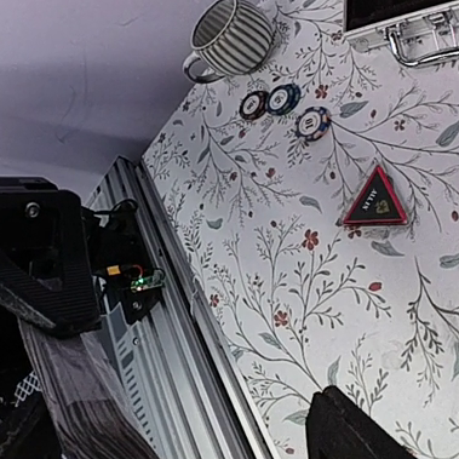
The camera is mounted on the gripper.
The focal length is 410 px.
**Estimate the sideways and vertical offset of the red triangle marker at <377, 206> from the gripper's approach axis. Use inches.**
6.4 right; 2.0 down

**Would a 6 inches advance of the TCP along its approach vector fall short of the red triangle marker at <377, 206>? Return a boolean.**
True

